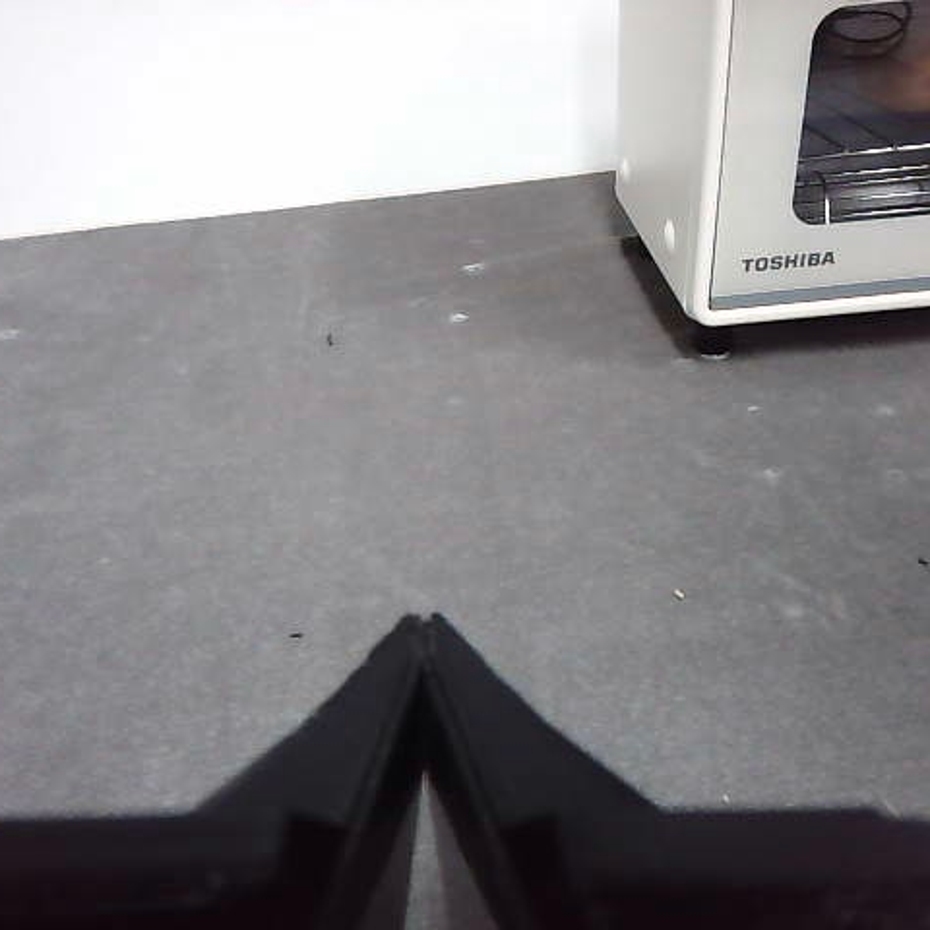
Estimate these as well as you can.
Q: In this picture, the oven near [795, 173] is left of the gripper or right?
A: Right, no doubt.
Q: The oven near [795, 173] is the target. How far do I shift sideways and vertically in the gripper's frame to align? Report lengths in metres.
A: Move 0.160 metres to the right and 0.056 metres up.
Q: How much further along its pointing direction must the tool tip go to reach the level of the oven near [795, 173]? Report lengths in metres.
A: I'd say 0.295 metres.
